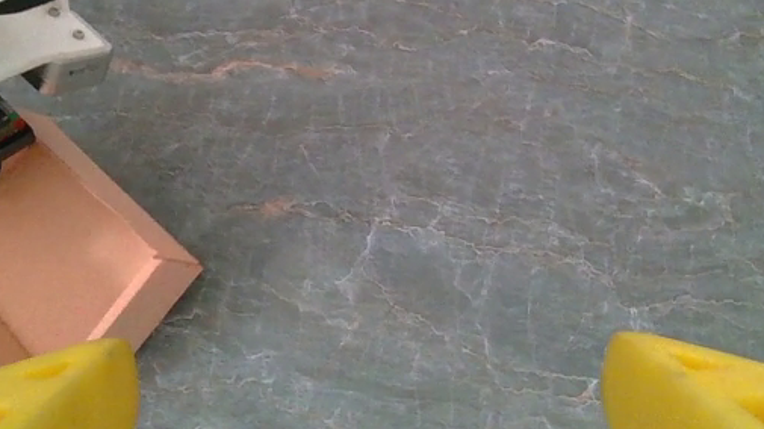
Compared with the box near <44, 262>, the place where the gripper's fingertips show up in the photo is lower.
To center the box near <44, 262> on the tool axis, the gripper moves 18.3 cm to the left and 13.7 cm down.
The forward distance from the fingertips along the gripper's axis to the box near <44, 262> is 20.2 cm.
